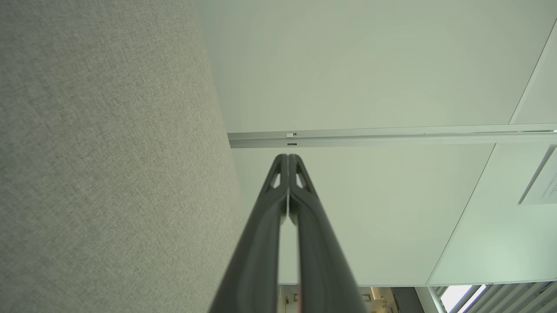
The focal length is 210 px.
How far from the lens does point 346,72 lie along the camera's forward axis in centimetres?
64.0

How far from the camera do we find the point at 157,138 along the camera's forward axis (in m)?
0.21

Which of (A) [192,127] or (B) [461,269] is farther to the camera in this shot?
(B) [461,269]

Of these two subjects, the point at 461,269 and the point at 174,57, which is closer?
the point at 174,57

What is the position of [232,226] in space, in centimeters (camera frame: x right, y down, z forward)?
(-9.5, 16.0, 43.2)

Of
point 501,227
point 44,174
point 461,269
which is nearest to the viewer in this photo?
point 44,174

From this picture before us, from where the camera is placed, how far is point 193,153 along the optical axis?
281 millimetres

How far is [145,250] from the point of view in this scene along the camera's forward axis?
0.629 ft

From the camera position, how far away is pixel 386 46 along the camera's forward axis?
0.59 metres

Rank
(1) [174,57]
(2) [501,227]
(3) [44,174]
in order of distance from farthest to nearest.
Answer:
(2) [501,227], (1) [174,57], (3) [44,174]

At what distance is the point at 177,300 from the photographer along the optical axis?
0.770ft

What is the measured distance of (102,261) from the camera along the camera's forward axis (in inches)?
5.87

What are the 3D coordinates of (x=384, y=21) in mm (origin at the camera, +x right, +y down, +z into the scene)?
(286, -345, 564)

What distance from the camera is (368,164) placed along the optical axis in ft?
2.67

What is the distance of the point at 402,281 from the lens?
114.7cm

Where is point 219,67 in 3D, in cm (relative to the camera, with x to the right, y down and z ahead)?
(-18.6, -25.3, 65.4)

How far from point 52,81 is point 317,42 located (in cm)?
60.3

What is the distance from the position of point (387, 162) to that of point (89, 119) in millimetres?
861

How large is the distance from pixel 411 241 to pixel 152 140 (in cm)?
122.3

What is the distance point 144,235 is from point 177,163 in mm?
83

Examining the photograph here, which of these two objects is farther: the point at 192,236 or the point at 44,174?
the point at 192,236

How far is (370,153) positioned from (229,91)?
0.55 m

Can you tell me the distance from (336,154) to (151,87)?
2.263ft
